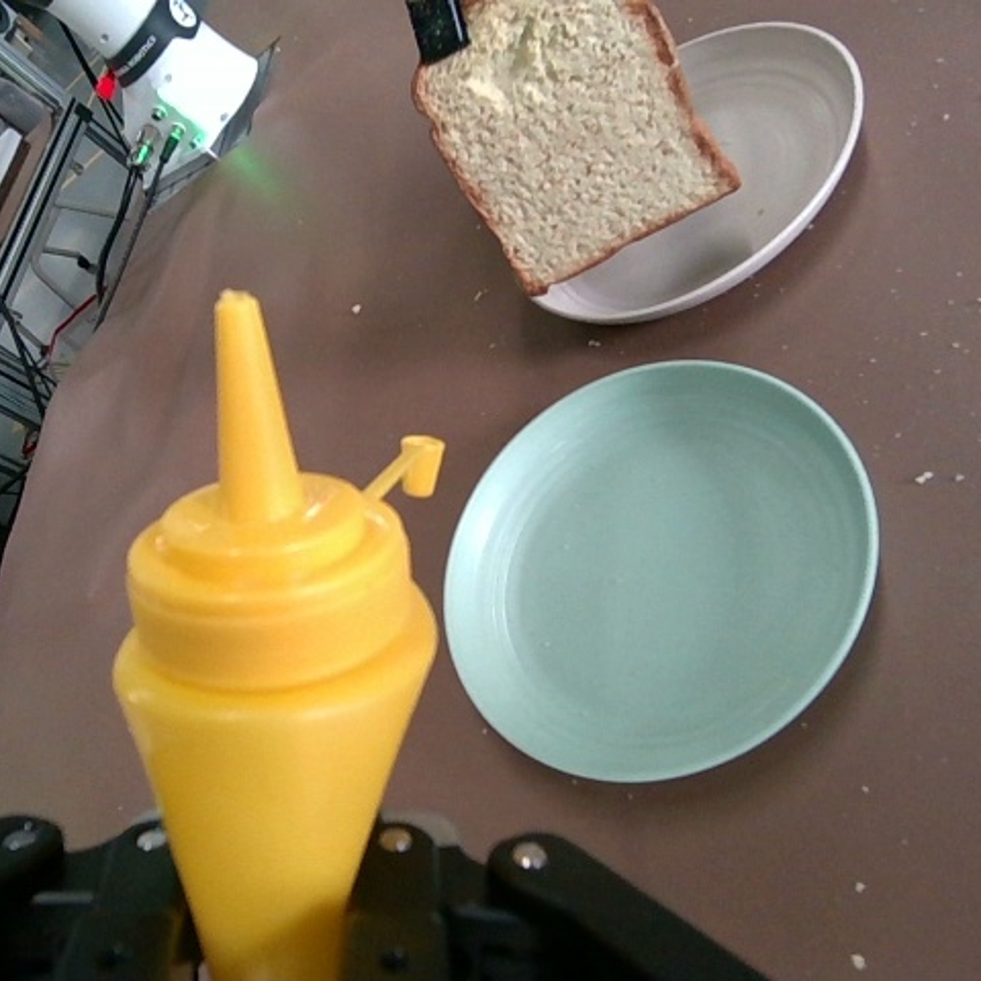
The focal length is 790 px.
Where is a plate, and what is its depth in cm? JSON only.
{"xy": [661, 573], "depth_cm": 36.3}
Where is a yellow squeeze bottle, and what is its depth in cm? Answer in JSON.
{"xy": [278, 648], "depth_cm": 9.3}
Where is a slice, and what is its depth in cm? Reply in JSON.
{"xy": [569, 133], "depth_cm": 39.6}
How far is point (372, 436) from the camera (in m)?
0.553
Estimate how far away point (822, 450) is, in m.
0.324
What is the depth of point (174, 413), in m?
0.762
